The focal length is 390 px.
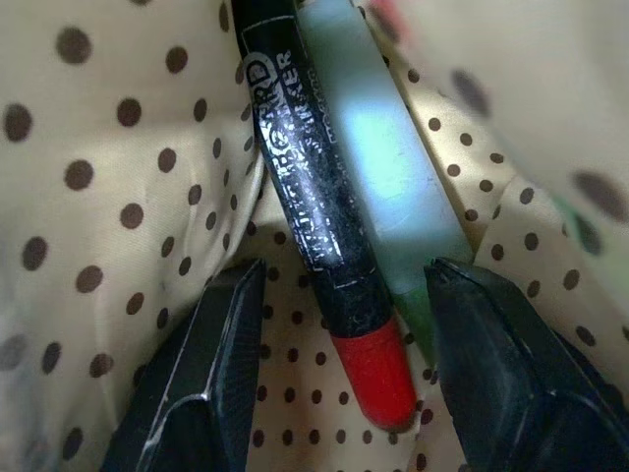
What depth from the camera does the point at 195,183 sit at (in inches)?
2.85

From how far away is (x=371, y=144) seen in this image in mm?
101

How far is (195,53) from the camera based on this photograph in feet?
0.218

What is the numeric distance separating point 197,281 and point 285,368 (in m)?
0.045

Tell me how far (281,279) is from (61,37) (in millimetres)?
73

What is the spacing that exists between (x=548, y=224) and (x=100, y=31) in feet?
0.326

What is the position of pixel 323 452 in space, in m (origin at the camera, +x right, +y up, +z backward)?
(0.004, -0.063, -0.112)

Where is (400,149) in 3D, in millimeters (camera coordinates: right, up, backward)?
(24, 23, -102)

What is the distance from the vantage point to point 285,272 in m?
0.108

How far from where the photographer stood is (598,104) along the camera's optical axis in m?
0.061

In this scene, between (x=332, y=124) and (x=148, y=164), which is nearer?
(x=148, y=164)

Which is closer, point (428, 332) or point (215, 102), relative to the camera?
point (215, 102)

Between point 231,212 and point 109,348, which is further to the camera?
point 231,212

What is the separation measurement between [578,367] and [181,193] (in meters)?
0.074

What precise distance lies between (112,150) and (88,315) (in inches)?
1.03

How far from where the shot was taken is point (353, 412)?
0.113 meters

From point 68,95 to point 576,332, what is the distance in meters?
0.104

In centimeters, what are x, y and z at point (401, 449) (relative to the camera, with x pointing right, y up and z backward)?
(2.7, -6.4, -11.4)

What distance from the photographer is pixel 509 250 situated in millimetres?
100

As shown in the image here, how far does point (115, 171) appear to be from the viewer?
6.1cm

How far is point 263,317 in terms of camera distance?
0.354 ft
